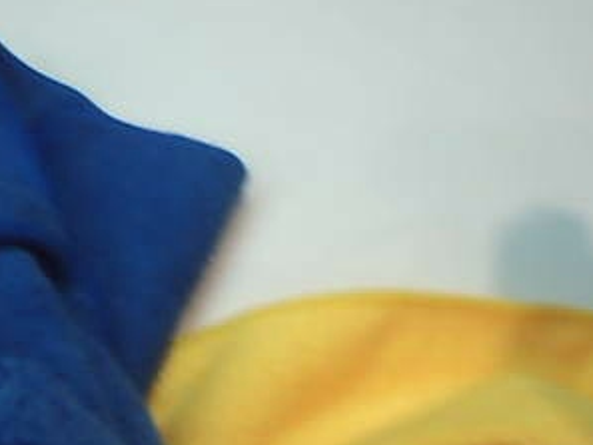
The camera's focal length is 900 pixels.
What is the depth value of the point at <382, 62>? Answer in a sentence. In this image, the depth of the point at <382, 62> is roughly 34.9cm.
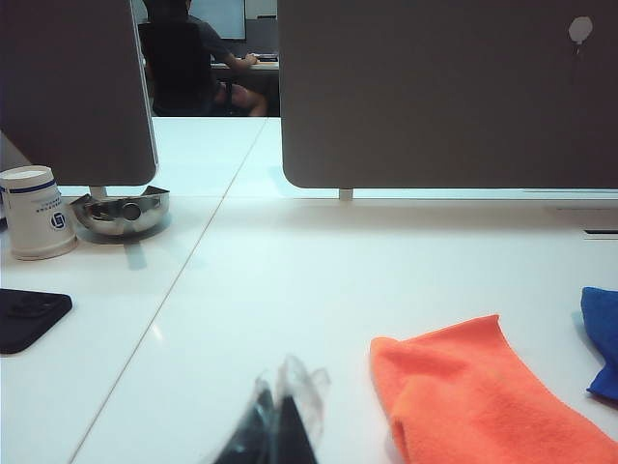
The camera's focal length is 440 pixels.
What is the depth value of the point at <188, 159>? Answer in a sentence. In this image, the depth of the point at <188, 159> is roughly 94.7cm.
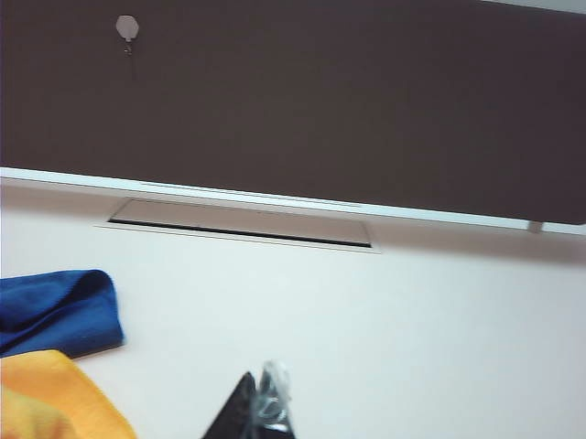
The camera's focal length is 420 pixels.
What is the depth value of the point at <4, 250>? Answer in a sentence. In this image, the depth of the point at <4, 250> is roughly 48.1cm.
